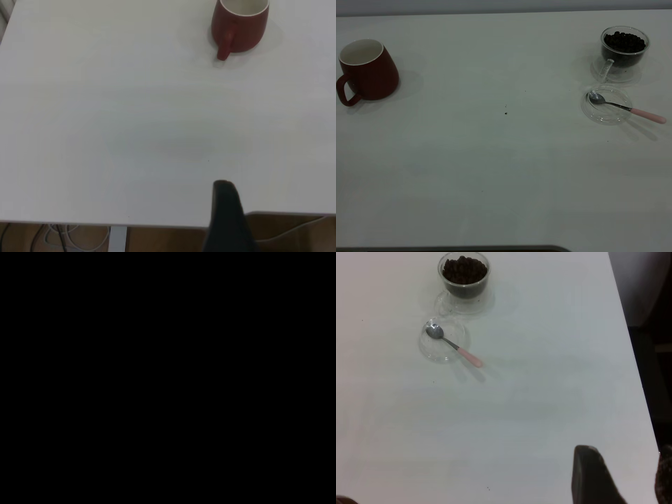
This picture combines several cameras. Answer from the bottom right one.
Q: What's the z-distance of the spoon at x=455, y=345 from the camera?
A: 54.5 centimetres
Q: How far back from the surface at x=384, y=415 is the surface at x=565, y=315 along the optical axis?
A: 10.5 centimetres
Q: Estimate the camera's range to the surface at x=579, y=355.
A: 54.5 centimetres
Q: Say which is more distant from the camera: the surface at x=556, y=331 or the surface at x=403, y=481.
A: the surface at x=556, y=331
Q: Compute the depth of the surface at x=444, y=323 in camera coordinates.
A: 56.9 centimetres
